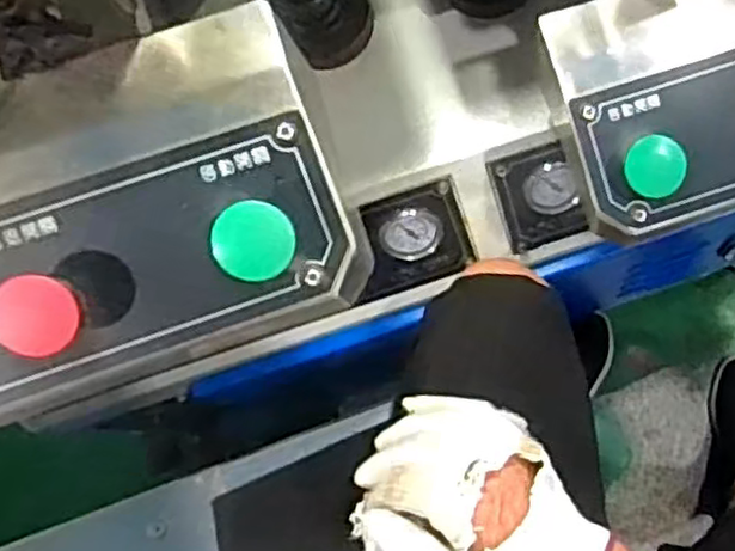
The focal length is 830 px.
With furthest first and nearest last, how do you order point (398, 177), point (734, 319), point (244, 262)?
point (734, 319), point (398, 177), point (244, 262)

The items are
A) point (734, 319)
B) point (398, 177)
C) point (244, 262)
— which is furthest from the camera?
point (734, 319)

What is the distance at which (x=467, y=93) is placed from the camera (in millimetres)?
684

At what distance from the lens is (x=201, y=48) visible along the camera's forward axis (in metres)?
0.454

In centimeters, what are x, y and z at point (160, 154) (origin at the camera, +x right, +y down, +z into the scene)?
(-9.9, -6.1, 45.4)

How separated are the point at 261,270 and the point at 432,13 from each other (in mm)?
367

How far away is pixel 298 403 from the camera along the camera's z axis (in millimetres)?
1032

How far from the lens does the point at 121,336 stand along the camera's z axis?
18.56 inches

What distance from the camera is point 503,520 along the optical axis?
0.472 metres

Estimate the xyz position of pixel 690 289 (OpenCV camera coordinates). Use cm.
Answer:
(53.1, 2.4, 129.7)

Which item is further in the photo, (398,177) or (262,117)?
(398,177)

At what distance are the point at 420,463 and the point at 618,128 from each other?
0.804ft

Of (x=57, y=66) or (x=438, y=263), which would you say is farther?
(x=438, y=263)

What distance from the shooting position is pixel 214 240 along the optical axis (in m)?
0.437

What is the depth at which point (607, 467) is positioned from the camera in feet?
4.190

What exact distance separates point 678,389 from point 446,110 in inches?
31.79

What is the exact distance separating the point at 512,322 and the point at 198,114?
30.8cm

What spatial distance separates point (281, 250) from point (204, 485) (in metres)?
0.328

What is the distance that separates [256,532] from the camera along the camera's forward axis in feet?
2.441

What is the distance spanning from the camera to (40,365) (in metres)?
0.478

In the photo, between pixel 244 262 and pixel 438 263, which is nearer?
pixel 244 262

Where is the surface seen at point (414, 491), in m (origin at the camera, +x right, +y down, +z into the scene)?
(0.030, 0.124, 0.487)

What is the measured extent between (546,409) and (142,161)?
13.80 inches
